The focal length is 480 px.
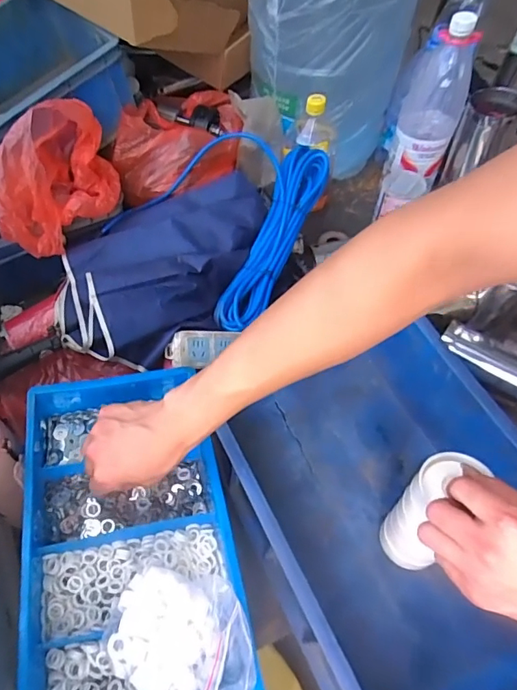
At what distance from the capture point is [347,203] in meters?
0.976

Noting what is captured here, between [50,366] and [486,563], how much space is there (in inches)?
23.37

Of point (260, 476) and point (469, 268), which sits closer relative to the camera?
point (469, 268)

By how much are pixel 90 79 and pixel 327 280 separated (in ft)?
1.983

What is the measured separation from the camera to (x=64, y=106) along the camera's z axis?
0.636m

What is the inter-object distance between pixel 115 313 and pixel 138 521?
0.901 ft

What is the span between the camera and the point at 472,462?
18.17 inches

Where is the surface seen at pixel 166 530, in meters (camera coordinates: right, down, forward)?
(-0.099, 0.194, 0.491)

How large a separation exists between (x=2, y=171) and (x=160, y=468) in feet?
1.450

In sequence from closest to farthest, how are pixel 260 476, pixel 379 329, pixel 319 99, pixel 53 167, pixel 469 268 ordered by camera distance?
1. pixel 469 268
2. pixel 379 329
3. pixel 260 476
4. pixel 53 167
5. pixel 319 99

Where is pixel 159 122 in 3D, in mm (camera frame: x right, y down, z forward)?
(-189, -412, 869)

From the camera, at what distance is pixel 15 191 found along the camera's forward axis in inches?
23.83

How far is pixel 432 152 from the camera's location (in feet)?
2.895

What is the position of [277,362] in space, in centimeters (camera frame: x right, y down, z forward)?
(1.2, 1.4, 39.0)

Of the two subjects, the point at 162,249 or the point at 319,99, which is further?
the point at 319,99

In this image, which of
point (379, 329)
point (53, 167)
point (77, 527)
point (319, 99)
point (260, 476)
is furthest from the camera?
point (319, 99)

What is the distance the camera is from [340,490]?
0.655 metres

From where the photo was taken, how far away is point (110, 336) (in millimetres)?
618

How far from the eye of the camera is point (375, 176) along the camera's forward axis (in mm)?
1042

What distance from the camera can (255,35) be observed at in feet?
2.837

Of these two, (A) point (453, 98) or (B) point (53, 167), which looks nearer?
(B) point (53, 167)

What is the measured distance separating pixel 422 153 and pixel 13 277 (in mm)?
728

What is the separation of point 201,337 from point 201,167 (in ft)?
1.258
